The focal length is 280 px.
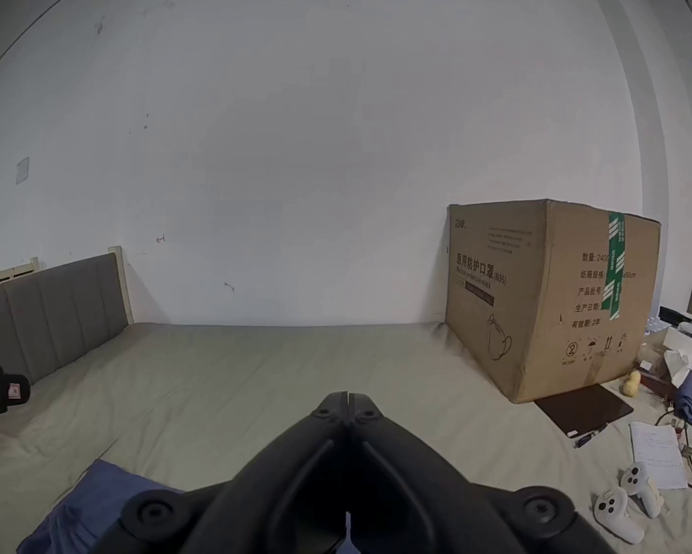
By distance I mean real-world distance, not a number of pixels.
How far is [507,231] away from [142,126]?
5.057ft

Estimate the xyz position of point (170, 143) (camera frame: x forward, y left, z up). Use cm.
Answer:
(100.0, 78.1, 59.7)

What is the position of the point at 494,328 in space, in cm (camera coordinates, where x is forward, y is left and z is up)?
(72.9, -42.9, -14.7)

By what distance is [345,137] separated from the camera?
1020mm

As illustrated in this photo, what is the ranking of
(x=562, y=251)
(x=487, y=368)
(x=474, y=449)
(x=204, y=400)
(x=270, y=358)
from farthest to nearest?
(x=270, y=358) → (x=487, y=368) → (x=204, y=400) → (x=562, y=251) → (x=474, y=449)

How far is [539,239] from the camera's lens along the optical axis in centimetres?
51.4

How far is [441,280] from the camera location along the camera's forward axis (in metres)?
1.15

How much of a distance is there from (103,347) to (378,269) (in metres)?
1.21

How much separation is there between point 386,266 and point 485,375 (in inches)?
22.92

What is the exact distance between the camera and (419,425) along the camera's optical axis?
1.783ft

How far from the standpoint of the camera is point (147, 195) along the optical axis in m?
1.05

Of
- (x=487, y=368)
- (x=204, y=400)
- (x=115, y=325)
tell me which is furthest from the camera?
(x=115, y=325)

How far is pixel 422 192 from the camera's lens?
1.07 meters

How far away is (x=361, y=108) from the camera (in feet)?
3.26

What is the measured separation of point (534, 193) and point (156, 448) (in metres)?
1.60

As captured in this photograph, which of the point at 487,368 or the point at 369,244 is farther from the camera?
the point at 369,244

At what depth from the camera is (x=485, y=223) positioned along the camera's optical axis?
2.566 ft

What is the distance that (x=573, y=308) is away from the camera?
52.1 centimetres

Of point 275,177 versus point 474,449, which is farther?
point 275,177

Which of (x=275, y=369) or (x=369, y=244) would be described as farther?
(x=369, y=244)

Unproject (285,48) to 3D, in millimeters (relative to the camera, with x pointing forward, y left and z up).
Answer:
(923, 259, 979)

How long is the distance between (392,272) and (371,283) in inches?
3.82

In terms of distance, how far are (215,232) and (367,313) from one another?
2.398 feet
